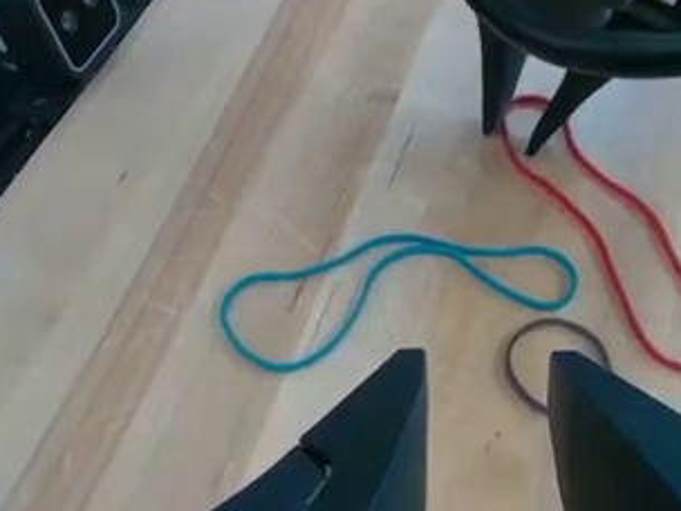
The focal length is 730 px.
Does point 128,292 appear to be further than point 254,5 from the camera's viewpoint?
No

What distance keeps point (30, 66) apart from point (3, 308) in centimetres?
11.4

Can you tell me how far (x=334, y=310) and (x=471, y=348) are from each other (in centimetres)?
5.3

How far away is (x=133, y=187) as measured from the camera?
31.7cm

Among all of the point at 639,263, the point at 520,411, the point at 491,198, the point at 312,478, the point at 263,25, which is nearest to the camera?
the point at 312,478

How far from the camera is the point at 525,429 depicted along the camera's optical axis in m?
0.244

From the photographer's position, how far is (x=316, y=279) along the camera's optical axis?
0.935ft

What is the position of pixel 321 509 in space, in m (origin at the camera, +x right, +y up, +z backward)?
(-0.001, -0.021, -0.062)

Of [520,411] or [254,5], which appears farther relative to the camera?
[254,5]

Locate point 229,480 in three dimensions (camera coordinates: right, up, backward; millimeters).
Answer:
(-35, -73, -242)

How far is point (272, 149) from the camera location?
32.6 cm

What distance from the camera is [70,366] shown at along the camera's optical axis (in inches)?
10.63

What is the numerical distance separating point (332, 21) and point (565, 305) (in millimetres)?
194

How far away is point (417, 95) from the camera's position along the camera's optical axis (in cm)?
34.0

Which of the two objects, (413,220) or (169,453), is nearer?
(169,453)

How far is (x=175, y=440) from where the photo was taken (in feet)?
0.823

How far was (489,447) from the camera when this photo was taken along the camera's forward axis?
9.48 inches

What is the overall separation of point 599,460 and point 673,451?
0.013 metres

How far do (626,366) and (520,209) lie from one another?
79 mm

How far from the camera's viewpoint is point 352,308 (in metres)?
0.276

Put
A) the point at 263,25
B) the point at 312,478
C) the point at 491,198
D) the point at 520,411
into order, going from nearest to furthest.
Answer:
the point at 312,478 → the point at 520,411 → the point at 491,198 → the point at 263,25

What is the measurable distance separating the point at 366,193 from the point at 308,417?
3.97 inches

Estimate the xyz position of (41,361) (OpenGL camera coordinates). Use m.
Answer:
(-0.104, -0.038, -0.272)
